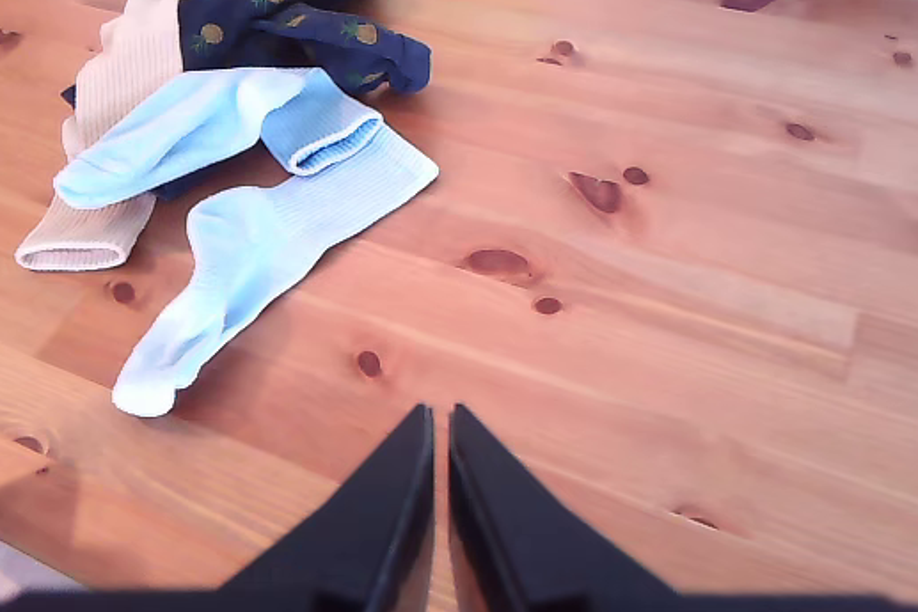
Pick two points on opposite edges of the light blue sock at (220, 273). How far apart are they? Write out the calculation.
True size: about 20.8 cm
Edges: (129, 354), (388, 127)
Size in the image = sqrt((388 - 129)^2 + (354 - 127)^2) = 344 px
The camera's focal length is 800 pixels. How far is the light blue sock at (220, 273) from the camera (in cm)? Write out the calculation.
Depth = focal length * true size / size in the image = 800 * 20.8 / 344 = 48.4 cm
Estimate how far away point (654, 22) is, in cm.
57.1
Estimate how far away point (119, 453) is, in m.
0.408
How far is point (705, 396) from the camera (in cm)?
39.4
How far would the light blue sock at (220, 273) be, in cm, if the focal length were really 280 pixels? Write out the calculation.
Depth = focal length * true size / size in the image = 280 * 20.8 / 344 = 16.9 cm
